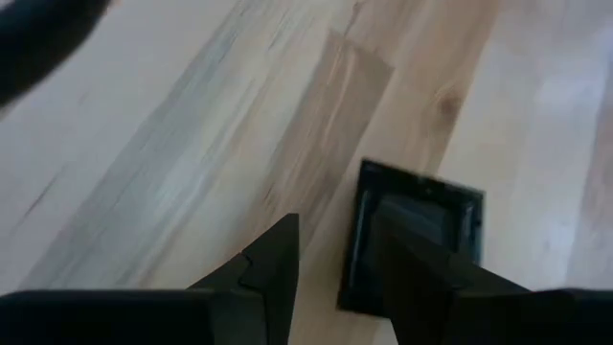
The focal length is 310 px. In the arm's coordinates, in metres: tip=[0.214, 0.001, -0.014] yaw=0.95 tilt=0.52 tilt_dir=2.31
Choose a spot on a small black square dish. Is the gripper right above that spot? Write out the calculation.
Small black square dish: pixel (435, 207)
Where the gripper would land: (324, 229)
Error right in the picture ≈ 0.051 m
Error up in the picture ≈ 0.009 m
Picture right, in the arm's axes = (cos(yaw), sin(yaw)) = (cos(0.95), sin(0.95)) = (0.582, 0.813)
Picture up, in the arm's axes = (-sin(yaw), cos(yaw)) = (-0.813, 0.582)
Move = error right × picture right + error up × picture up = 0.051 × (0.582, 0.813) + 0.009 × (-0.813, 0.582) = (0.022, 0.047) m
New position = tip + move = (0.214, 0.001) + (0.022, 0.047) = (0.236, 0.048) m
Length of the move = √(0.022² + 0.047²) = 0.052 m
Lined up (within 0.02 m)? 0.052 ≥ 0.02, so no
